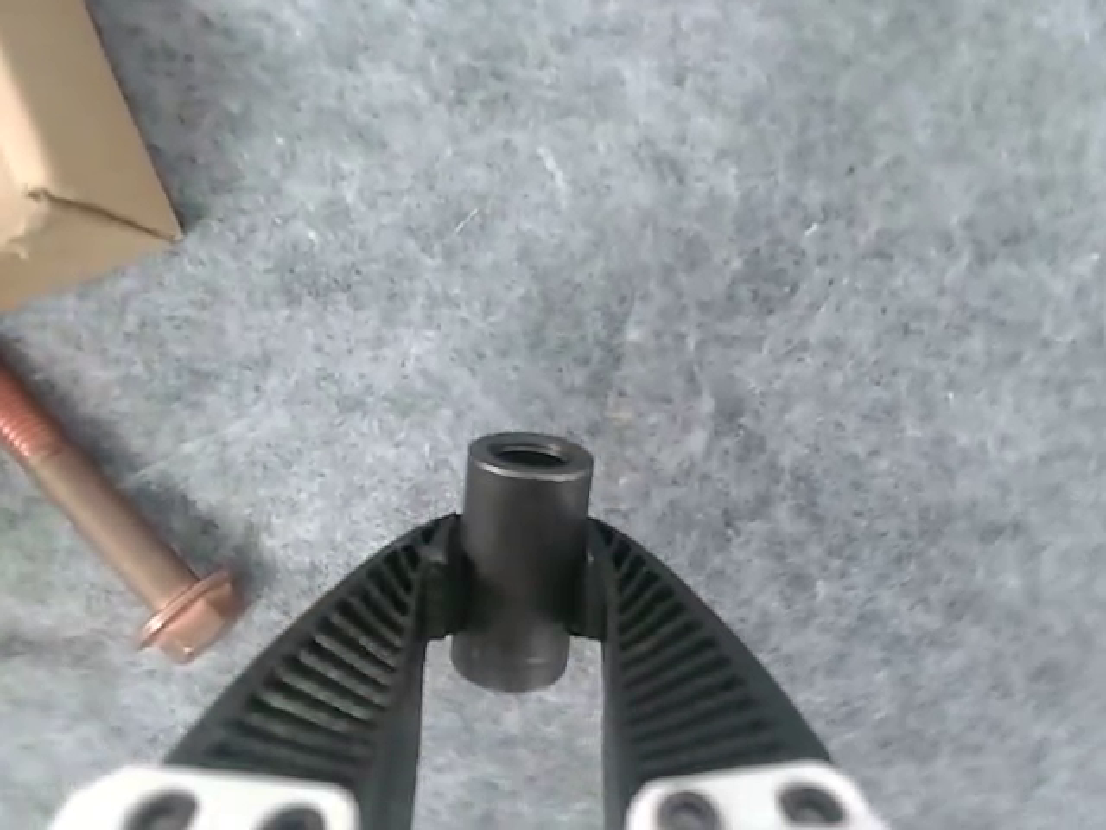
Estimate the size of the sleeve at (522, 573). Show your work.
Physical size ~ 4.1 cm
Edge pixels: (512, 692), (535, 434)
Size in pixels = sqrt((535 - 512)**2 + (692 - 434)**2) = 259 px
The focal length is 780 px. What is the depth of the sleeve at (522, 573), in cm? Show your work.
Distance = focal length * physical size / size in pixels = 780 * 4.1 / 259 = 12.3 cm
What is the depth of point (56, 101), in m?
0.12
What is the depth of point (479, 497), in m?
0.12
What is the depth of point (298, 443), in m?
0.15
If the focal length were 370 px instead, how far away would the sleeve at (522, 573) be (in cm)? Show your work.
Distance = focal length * physical size / size in pixels = 370 * 4.1 / 259 = 5.9 cm
